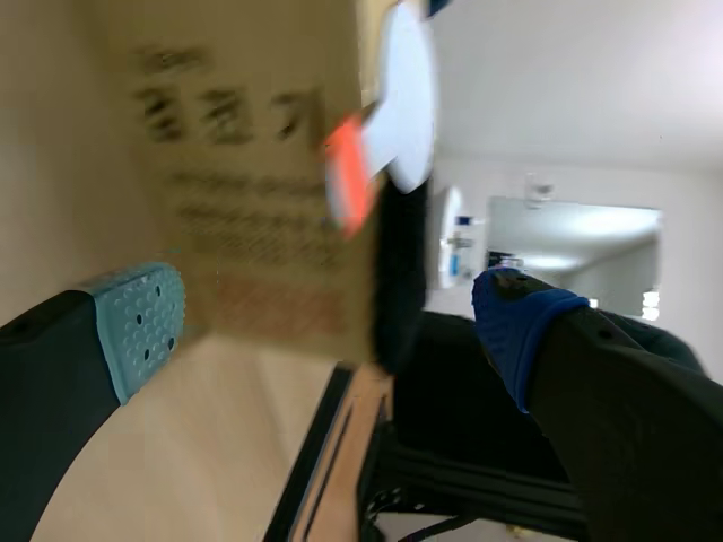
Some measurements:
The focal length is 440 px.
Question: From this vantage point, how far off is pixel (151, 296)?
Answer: 11.3 cm.

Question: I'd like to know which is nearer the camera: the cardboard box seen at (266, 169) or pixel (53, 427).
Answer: Pixel (53, 427).

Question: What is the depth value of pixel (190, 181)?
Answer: 18.4 cm.

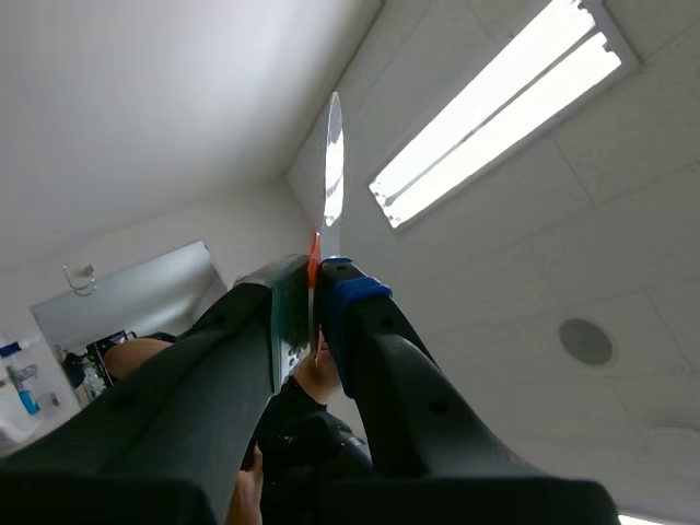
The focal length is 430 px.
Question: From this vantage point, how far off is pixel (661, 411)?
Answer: 148.3 cm.

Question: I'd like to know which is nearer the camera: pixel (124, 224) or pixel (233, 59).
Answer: Pixel (233, 59).

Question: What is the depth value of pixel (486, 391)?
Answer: 212.0 cm.

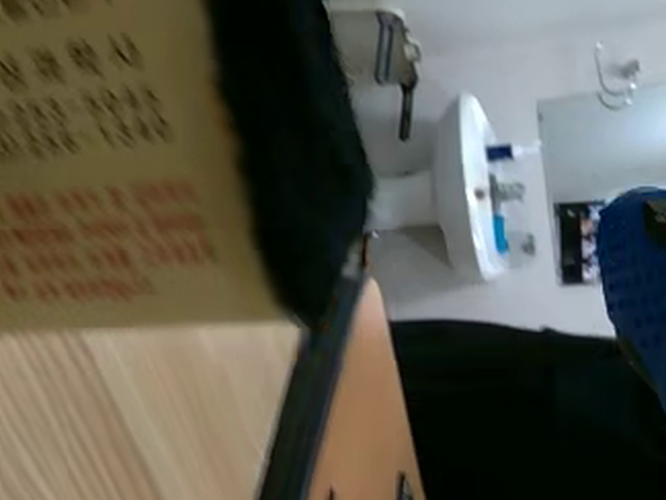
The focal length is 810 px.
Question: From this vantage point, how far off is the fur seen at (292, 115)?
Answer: 19.3 cm.

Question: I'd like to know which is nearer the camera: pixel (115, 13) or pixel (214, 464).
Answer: Pixel (115, 13).

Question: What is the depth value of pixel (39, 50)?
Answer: 18.3 cm.

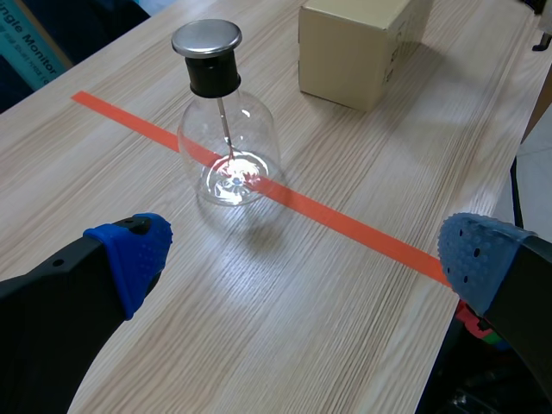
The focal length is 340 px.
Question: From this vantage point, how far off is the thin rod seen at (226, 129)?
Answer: 27.7 cm.

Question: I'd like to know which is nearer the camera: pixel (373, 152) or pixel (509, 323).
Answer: Pixel (509, 323).

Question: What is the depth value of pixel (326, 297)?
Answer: 28.2 cm.

